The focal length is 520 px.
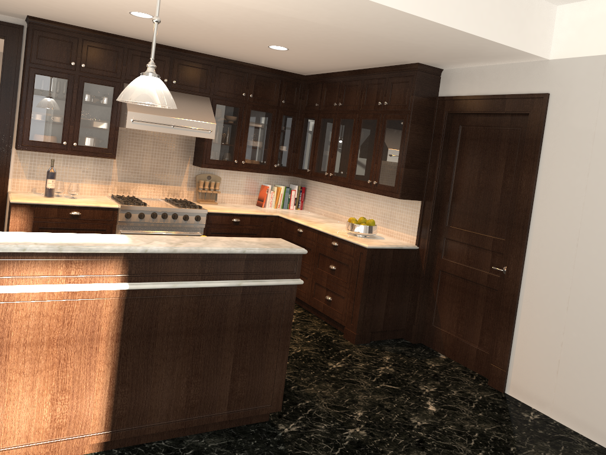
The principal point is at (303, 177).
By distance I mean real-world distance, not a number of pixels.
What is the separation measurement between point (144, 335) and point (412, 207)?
311cm

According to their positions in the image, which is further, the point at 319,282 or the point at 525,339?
the point at 319,282

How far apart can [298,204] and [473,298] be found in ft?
9.15

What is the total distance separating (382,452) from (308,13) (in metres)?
2.78

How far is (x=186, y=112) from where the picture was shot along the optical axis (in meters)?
5.50

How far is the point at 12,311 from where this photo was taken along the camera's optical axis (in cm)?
235

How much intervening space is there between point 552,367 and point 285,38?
327 cm

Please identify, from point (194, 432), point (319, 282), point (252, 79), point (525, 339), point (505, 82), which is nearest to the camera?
point (194, 432)

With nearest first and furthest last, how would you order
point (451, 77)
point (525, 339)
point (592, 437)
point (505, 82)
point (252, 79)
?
1. point (592, 437)
2. point (525, 339)
3. point (505, 82)
4. point (451, 77)
5. point (252, 79)

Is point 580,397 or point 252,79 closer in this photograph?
point 580,397

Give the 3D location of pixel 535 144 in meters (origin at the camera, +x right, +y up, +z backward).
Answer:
(1.78, 0.25, -4.01)

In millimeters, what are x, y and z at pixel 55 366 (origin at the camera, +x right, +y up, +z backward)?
(-1169, -891, -2473)

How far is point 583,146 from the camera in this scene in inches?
146

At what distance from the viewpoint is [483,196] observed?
451 cm

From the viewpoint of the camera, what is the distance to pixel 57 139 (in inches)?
201

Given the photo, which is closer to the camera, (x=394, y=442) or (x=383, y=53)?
(x=394, y=442)

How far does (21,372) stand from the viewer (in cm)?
240

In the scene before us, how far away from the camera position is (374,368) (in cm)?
423

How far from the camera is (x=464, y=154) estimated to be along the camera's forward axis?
4723 mm

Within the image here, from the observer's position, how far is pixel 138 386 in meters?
2.69

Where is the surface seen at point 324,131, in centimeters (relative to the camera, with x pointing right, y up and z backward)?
(24, 54, -601)

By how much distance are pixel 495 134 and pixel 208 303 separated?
9.49 ft

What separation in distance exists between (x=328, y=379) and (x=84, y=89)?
3583 mm
